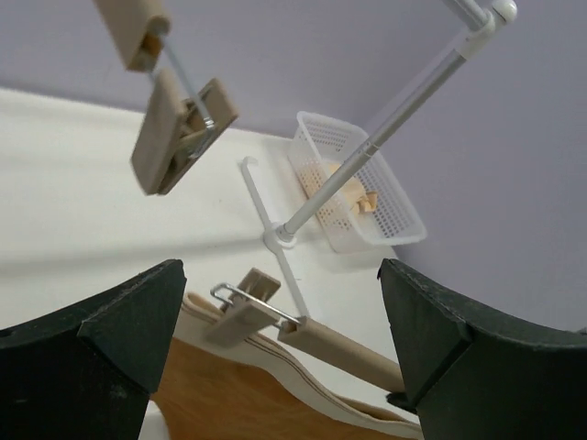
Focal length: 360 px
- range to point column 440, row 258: 86.9 cm
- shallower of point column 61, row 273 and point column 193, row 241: Point column 61, row 273
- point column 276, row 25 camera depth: 60.9 cm
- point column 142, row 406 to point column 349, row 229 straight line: 60.8 cm
